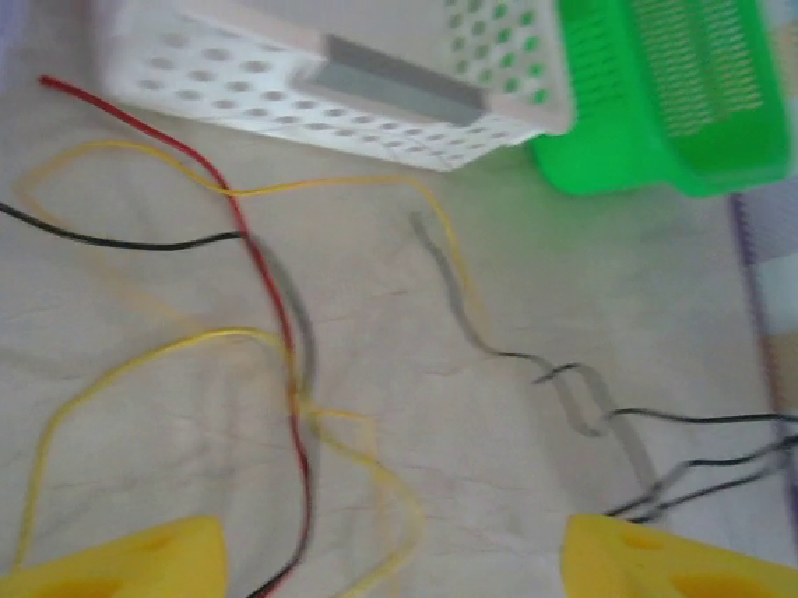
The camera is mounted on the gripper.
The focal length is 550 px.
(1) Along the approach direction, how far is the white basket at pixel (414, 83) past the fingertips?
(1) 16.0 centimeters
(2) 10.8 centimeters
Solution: (1)
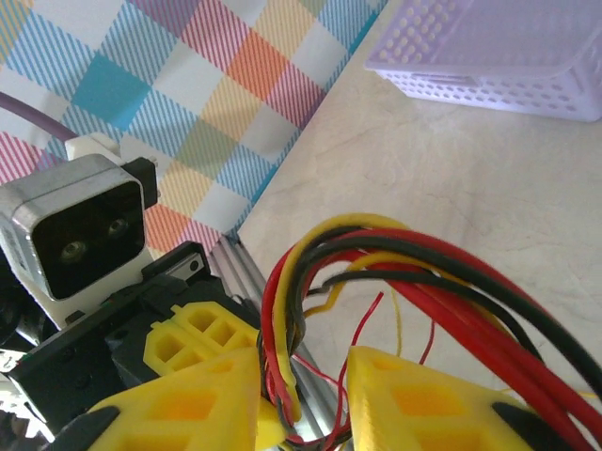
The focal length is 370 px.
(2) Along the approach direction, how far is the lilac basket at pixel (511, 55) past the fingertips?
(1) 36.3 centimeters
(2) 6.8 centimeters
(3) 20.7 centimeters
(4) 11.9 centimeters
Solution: (1)
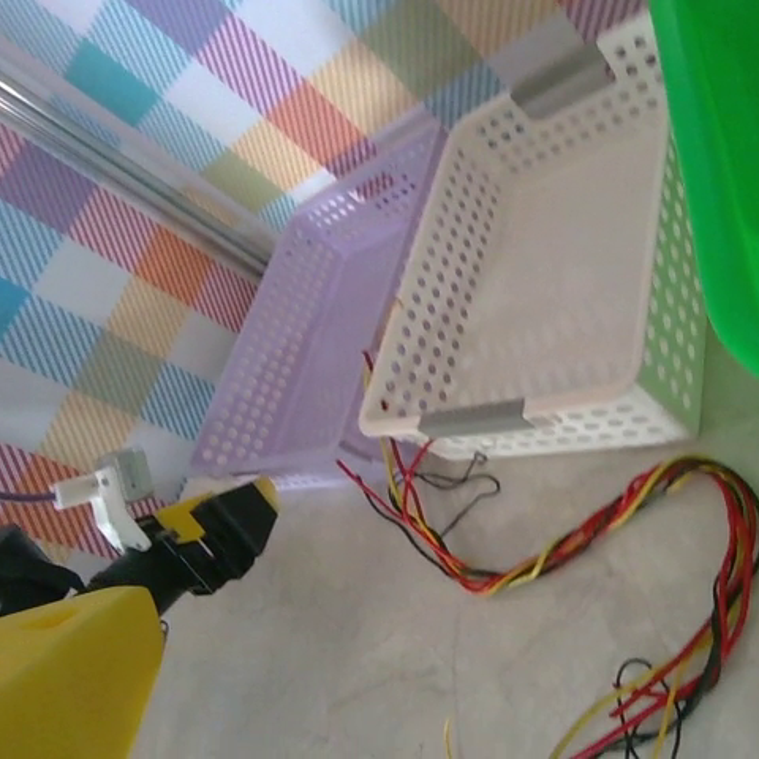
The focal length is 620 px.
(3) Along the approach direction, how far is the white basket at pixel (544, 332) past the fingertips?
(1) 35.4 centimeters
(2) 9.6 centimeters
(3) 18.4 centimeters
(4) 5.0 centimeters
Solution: (1)
